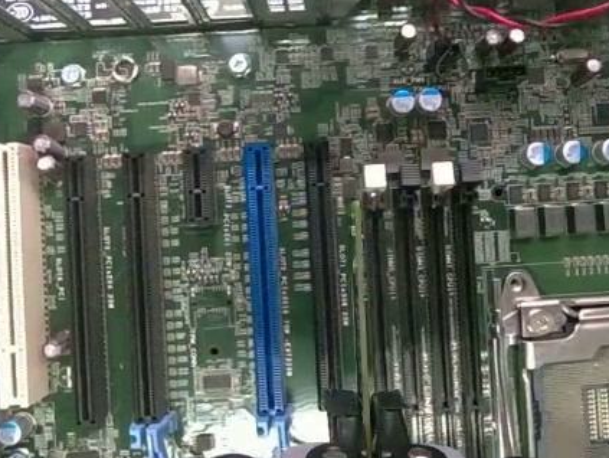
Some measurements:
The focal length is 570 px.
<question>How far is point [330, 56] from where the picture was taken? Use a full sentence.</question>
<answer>The range from the camera to point [330, 56] is 197 mm.</answer>
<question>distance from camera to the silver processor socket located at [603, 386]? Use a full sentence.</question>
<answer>From the viewpoint of this photo, the silver processor socket located at [603, 386] is 193 mm away.</answer>
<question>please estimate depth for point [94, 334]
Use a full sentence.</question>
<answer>Along the camera's viewing axis, point [94, 334] is 199 mm out.</answer>
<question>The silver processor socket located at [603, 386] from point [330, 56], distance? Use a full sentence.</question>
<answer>A straight line from the silver processor socket located at [603, 386] to point [330, 56] would be 149 mm long.</answer>
